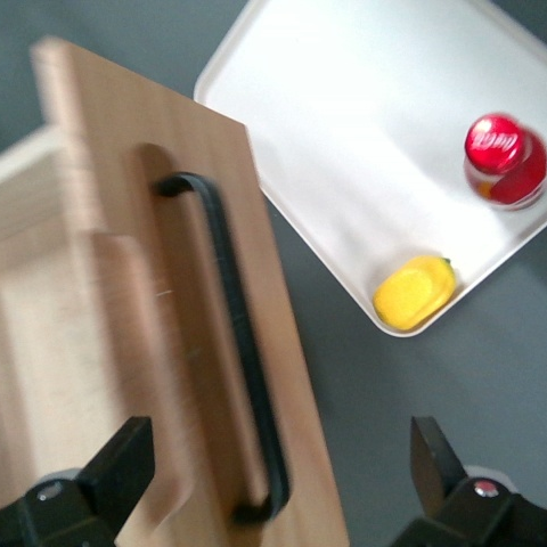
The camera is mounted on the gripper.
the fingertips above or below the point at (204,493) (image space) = above
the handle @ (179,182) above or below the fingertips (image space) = above
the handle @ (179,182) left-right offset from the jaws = 4.5 centimetres to the left
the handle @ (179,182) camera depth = 18.9 centimetres
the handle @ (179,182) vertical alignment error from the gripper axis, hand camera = 8.8 centimetres up
